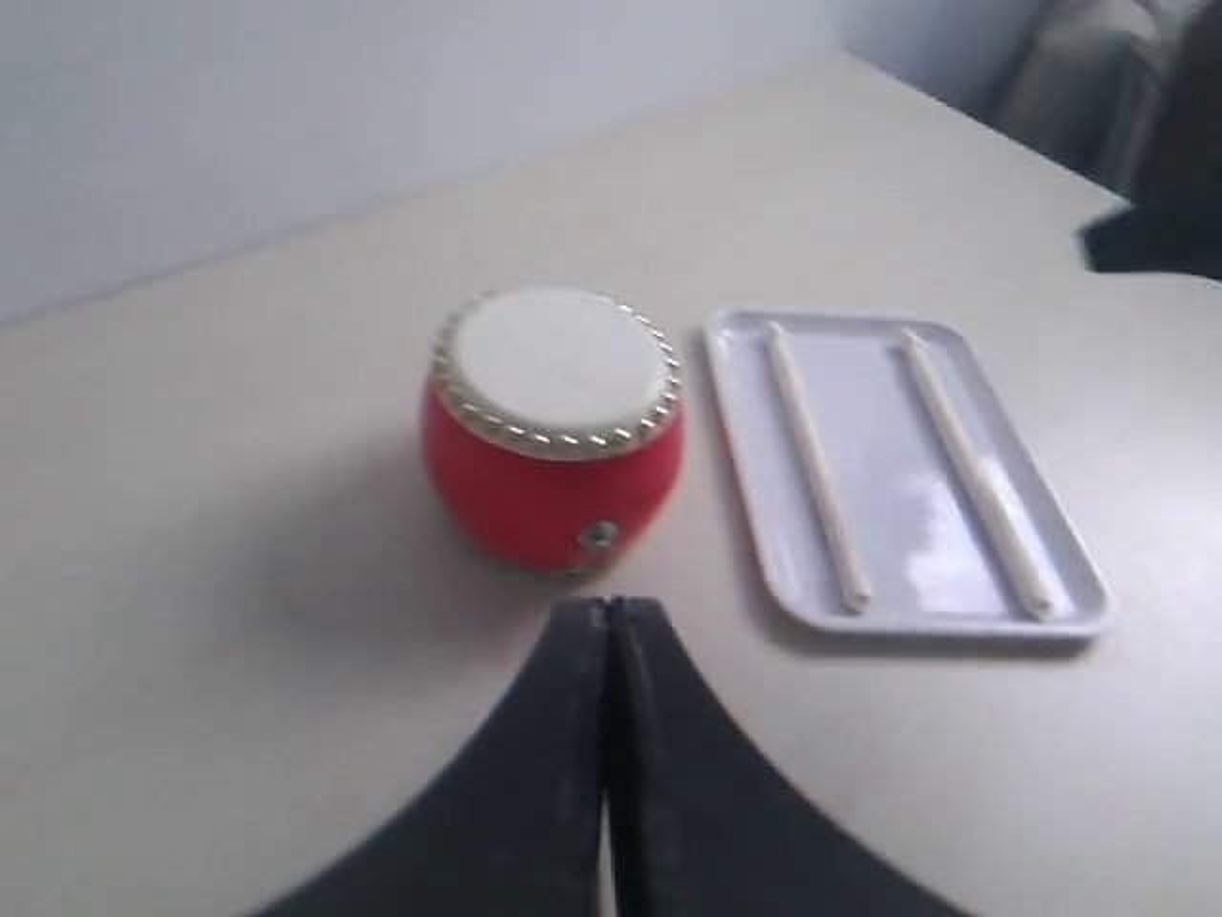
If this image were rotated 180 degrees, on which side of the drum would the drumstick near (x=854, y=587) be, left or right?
left
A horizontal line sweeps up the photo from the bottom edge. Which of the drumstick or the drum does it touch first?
the drumstick
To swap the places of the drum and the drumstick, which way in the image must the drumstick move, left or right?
left
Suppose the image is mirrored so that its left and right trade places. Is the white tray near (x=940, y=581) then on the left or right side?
left
